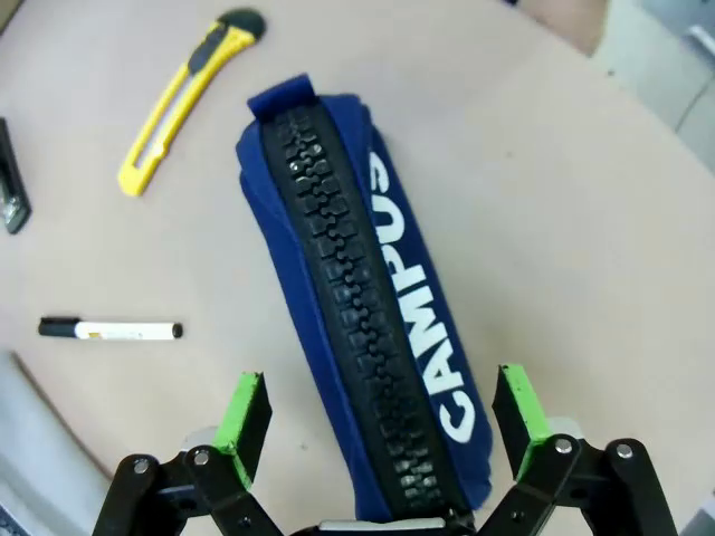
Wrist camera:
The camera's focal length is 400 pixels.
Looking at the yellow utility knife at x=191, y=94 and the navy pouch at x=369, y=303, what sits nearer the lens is the navy pouch.
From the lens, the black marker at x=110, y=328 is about 238 mm away.
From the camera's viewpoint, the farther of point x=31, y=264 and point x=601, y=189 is point x=31, y=264.
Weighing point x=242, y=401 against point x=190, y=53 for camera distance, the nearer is point x=242, y=401.
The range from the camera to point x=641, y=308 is 207 mm.
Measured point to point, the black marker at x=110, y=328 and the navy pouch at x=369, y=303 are 202 mm apart.
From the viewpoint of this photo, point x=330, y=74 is 227 mm away.
